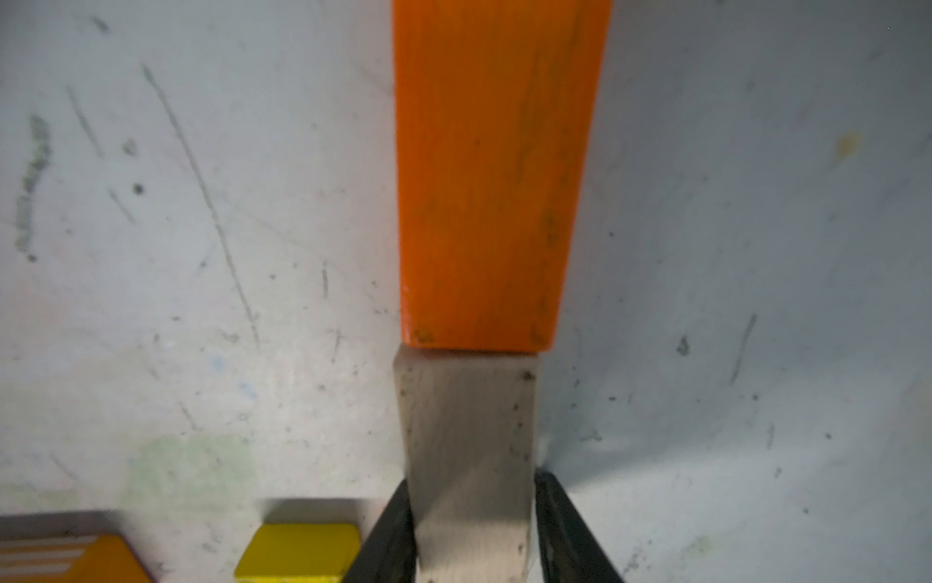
1. Relative to the hand, does the amber block at pixel (x=101, y=562) fall on the left or right?
left
2. Do you know how far the fingertips are from the yellow block at pixel (x=297, y=553) (centimeters)?
5.2
3. In the picture from the camera on the wrist, what's the up/down difference between the tan block at pixel (x=469, y=419) and the gripper's direction line (centimeters)? Positive means up.
4.0
